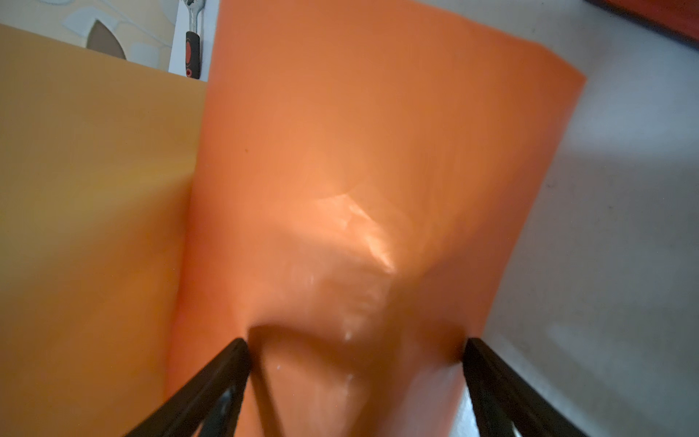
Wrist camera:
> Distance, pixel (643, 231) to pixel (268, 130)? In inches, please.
5.1
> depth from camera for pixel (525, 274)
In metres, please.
0.103
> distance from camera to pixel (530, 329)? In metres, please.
0.101
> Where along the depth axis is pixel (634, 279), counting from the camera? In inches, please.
3.3
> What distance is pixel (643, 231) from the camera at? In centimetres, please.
8.3
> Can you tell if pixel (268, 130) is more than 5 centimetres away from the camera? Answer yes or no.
Yes.
